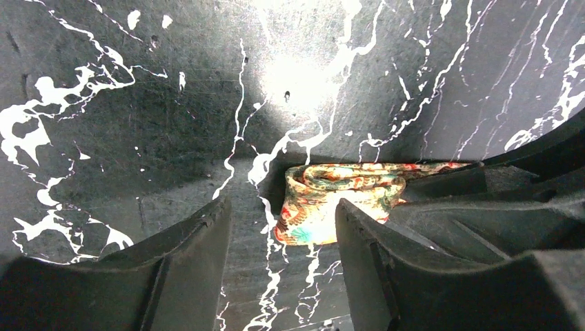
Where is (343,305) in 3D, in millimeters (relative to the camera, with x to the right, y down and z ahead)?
(56, 136, 295)

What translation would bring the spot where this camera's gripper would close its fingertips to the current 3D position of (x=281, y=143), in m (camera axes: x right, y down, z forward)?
(-0.001, -0.032, 0.017)

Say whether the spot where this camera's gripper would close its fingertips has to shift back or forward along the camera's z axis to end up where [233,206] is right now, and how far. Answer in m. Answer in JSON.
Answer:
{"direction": "forward", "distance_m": 0.030}

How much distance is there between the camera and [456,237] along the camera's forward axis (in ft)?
0.557

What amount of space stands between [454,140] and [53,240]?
0.256 meters

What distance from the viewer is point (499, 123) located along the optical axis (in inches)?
8.77

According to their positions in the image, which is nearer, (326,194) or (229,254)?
(326,194)

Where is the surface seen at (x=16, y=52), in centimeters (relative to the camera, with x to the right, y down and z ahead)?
(-9.8, -4.2, 10.6)

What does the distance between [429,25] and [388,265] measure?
14.0 centimetres

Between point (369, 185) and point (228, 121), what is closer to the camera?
point (228, 121)

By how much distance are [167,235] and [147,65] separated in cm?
7.3

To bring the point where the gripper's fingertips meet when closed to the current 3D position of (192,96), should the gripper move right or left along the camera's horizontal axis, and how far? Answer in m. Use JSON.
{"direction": "left", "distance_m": 0.041}

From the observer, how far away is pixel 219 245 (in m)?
0.123

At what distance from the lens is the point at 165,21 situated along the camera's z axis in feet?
0.383

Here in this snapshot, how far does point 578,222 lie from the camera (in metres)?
0.131

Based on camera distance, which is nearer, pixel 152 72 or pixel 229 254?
pixel 152 72

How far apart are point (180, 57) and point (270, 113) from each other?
0.050 metres

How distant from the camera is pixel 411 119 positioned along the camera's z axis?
0.190 metres

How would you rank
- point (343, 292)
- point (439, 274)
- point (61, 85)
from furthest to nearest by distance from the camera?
point (343, 292)
point (61, 85)
point (439, 274)

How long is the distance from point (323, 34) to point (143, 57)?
81mm

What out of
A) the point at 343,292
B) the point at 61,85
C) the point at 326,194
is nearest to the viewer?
the point at 61,85

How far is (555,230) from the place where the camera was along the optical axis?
140 mm

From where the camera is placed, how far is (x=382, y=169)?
199 mm

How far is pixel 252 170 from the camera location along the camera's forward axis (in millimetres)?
170

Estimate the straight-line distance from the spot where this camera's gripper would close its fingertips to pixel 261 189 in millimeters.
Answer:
33

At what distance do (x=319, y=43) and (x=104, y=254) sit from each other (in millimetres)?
163

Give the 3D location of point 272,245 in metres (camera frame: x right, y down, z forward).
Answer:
(-0.010, 0.055, 0.210)
